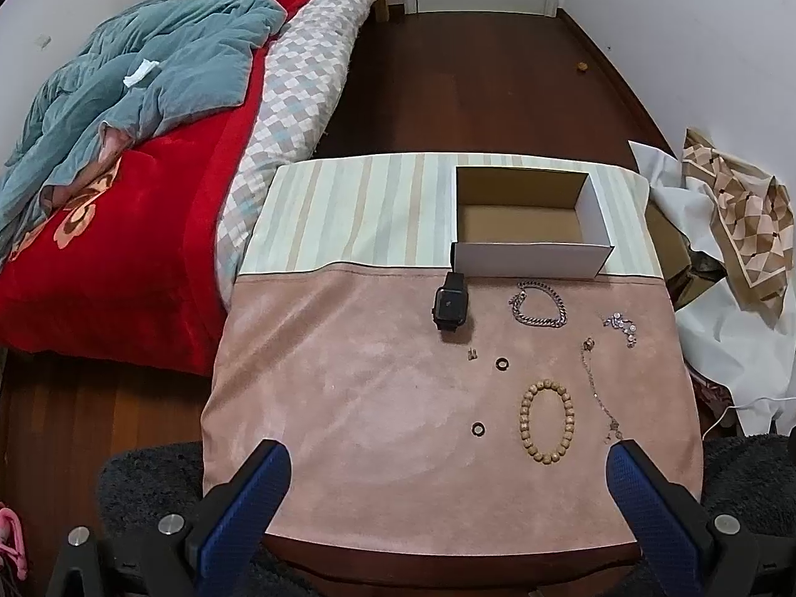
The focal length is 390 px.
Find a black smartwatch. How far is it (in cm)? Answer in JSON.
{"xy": [451, 304], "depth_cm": 39.1}
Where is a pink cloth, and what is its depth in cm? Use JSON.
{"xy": [350, 406], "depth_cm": 39.4}
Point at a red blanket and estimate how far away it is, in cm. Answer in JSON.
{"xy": [129, 217], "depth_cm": 43.8}
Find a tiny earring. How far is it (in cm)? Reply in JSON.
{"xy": [472, 353], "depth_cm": 41.5}
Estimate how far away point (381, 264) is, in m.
0.46
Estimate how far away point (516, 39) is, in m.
1.57
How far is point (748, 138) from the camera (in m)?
0.70
